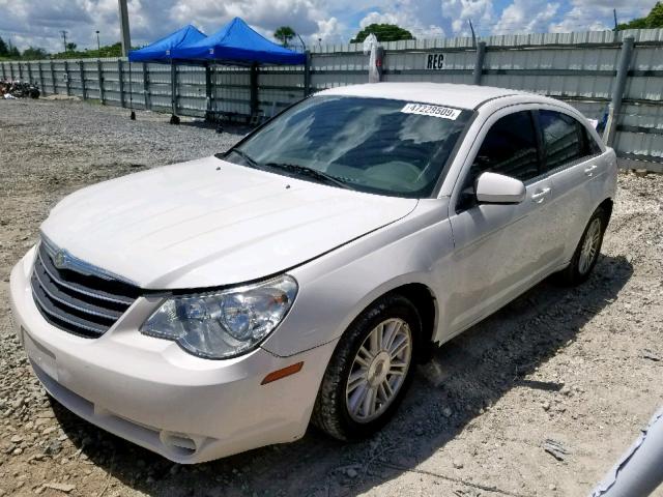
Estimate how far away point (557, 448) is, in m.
2.686
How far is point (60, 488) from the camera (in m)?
2.262
